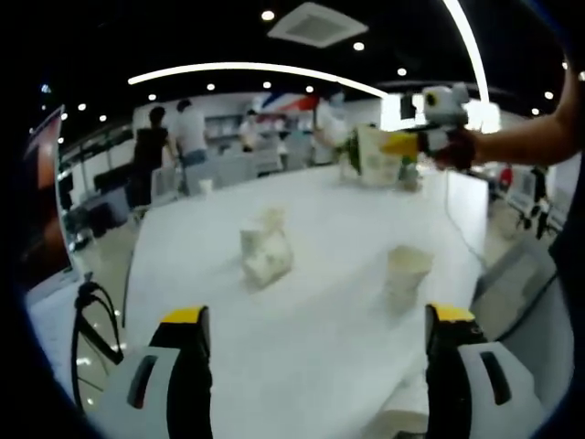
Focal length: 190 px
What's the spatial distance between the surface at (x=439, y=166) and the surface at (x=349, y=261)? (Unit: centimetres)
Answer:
roughly 27.1 cm
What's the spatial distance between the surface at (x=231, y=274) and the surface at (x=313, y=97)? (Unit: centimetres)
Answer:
roughly 635.8 cm
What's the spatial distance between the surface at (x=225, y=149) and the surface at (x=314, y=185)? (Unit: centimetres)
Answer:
roughly 441.2 cm
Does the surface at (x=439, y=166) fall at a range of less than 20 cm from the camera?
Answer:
no
